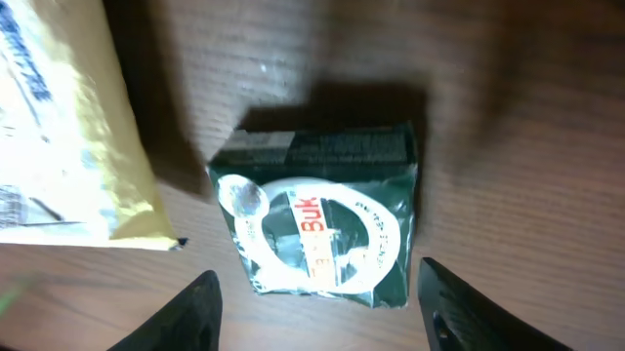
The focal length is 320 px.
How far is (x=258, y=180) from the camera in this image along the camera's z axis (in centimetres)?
8.9

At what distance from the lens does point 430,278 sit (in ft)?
0.272

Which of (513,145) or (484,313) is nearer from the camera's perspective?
(484,313)

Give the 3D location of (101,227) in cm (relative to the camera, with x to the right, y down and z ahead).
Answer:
(-6.7, 1.7, 10.2)

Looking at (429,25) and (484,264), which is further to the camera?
(484,264)

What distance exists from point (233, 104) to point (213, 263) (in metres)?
0.096

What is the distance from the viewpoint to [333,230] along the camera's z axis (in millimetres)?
94

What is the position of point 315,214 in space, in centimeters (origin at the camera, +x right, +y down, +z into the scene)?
(0.2, 1.2, 9.2)

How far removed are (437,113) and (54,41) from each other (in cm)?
10.2

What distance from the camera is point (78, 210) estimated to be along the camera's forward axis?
0.318ft

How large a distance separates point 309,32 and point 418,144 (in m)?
0.050

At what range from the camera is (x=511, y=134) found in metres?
0.097

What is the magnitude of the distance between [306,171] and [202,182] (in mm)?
66

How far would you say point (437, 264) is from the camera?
8.6cm

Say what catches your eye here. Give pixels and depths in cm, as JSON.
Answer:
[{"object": "packet", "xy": [322, 229], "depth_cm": 9.5}]

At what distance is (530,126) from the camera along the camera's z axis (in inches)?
3.74

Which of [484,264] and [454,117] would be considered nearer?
[454,117]

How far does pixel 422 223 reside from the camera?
125 millimetres
